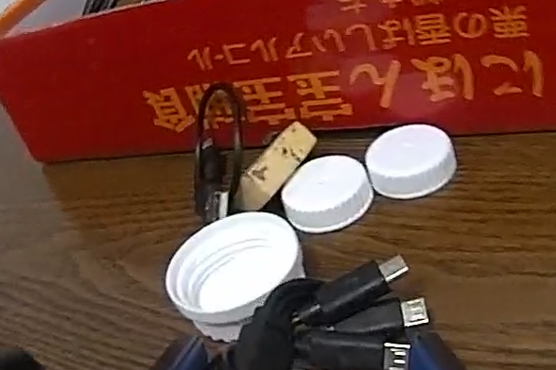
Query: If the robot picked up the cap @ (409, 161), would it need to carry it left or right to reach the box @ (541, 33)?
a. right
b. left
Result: a
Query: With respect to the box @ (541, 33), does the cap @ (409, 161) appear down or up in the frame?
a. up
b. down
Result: b
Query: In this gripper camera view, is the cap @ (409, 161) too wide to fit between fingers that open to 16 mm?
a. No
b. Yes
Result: b
